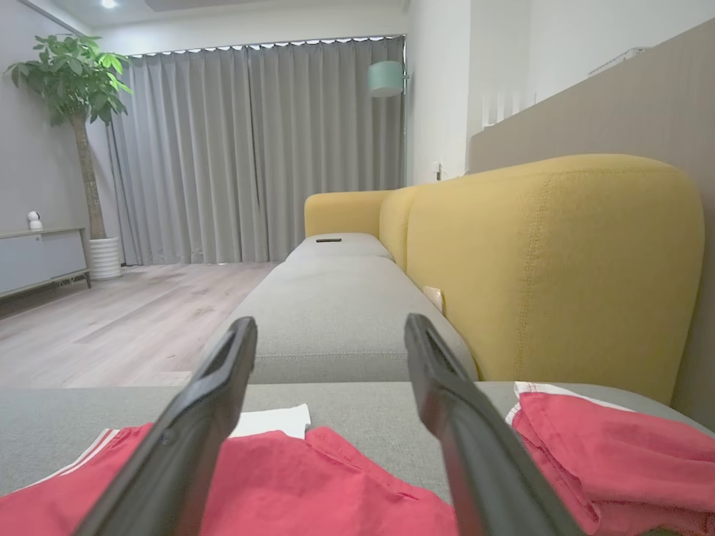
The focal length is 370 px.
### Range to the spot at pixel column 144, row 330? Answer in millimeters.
1795 millimeters

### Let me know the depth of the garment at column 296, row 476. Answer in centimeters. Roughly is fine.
25 centimeters

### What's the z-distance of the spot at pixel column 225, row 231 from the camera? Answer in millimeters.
3876 millimeters

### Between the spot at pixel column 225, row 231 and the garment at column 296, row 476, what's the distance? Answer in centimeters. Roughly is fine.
391 centimeters

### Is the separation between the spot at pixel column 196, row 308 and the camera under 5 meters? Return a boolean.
true

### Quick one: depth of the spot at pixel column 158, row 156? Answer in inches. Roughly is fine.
146 inches

